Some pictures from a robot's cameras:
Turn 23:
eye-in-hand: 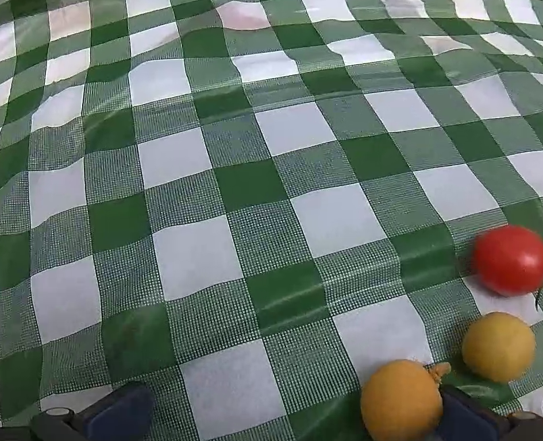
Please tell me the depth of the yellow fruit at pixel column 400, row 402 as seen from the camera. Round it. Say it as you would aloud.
Twelve centimetres
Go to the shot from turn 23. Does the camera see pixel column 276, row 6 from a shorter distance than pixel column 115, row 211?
No
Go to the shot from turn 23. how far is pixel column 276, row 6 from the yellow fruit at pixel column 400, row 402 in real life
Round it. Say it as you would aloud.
Twenty-seven centimetres
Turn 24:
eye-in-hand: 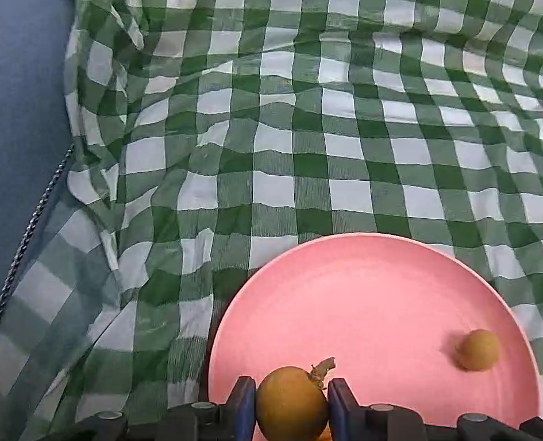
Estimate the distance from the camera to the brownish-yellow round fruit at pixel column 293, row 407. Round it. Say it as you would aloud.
Twelve centimetres
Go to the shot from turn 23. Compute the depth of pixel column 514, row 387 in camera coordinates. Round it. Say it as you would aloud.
Fourteen centimetres
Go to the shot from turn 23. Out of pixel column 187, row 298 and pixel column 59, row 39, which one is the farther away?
Pixel column 59, row 39
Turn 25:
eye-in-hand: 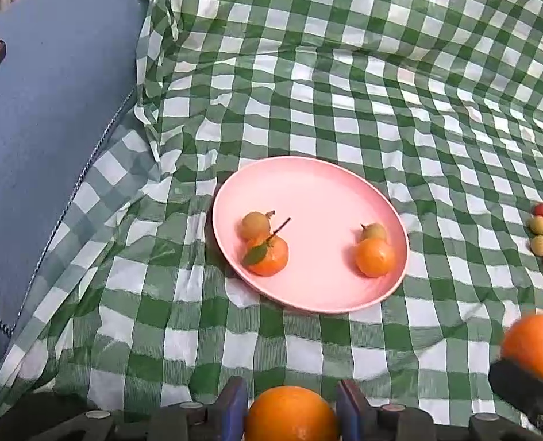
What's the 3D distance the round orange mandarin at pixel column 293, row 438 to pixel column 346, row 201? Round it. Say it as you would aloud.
Thirty-eight centimetres
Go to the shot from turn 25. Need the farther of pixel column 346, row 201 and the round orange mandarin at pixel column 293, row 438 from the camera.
Pixel column 346, row 201
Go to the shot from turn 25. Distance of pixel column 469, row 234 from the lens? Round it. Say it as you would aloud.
Forty-eight centimetres
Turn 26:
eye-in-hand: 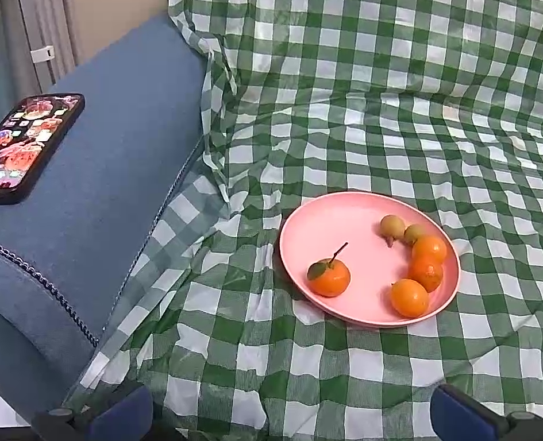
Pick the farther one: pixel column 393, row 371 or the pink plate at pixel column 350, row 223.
The pink plate at pixel column 350, row 223
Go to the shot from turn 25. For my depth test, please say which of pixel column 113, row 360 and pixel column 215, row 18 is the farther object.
Pixel column 215, row 18
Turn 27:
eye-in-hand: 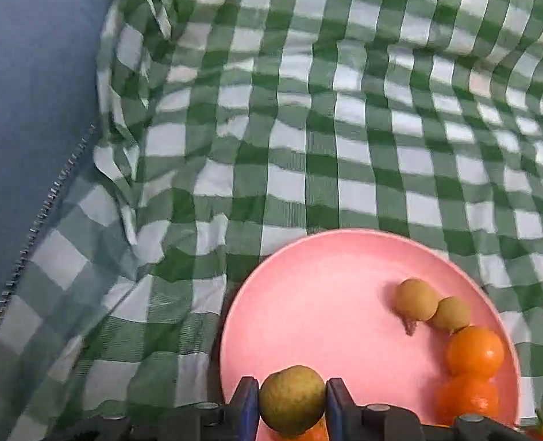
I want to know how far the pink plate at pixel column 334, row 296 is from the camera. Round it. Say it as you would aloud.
Twenty-eight centimetres
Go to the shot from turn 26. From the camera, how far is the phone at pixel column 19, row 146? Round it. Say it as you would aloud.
Thirty-three centimetres
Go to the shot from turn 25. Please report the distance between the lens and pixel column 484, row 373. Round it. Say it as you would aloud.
Thirty-six centimetres
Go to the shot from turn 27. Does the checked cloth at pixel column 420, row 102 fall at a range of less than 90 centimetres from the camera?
Yes
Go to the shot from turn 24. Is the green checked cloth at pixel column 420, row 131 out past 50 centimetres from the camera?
No
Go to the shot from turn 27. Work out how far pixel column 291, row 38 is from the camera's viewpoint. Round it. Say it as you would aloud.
Forty-five centimetres
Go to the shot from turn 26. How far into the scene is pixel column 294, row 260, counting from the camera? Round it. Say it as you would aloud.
Forty-five centimetres
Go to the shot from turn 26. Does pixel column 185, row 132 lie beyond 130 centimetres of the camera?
No
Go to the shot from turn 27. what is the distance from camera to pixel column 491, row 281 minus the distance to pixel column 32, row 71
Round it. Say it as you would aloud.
Eight centimetres
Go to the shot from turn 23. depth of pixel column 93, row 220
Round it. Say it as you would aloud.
Eighteen centimetres
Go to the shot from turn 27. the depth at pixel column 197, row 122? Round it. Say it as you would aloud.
Thirty-eight centimetres
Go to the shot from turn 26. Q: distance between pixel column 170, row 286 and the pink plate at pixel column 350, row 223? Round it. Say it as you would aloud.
Twenty-three centimetres
